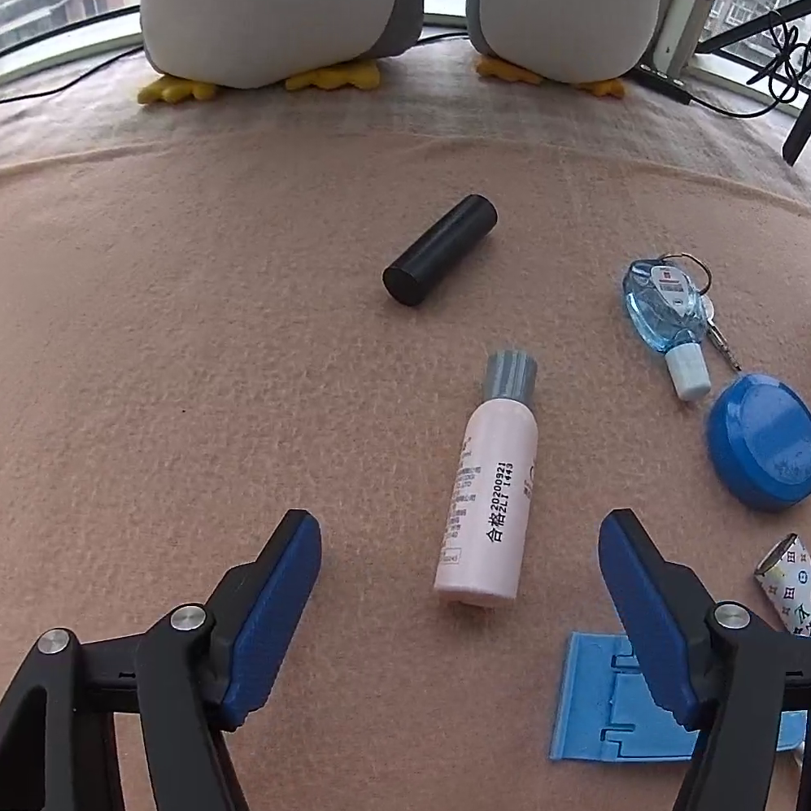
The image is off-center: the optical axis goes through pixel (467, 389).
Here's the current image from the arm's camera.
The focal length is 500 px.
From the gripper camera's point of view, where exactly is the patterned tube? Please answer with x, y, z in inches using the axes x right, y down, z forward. (4.2, 2.5, 4.7)
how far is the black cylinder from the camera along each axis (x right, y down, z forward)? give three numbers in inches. (-0.3, -1.8, 6.4)
